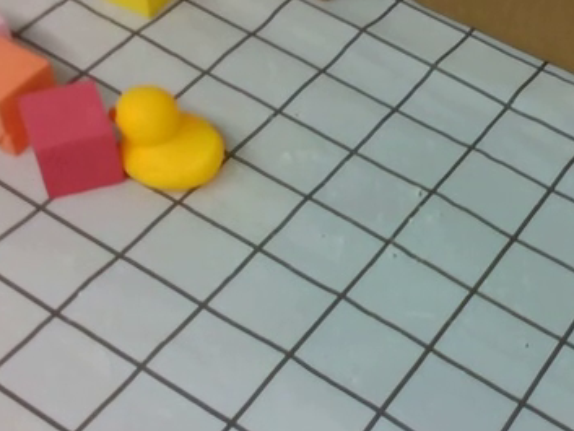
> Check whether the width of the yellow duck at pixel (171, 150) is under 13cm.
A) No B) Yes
B
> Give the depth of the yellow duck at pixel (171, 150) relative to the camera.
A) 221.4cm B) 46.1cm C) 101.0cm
B
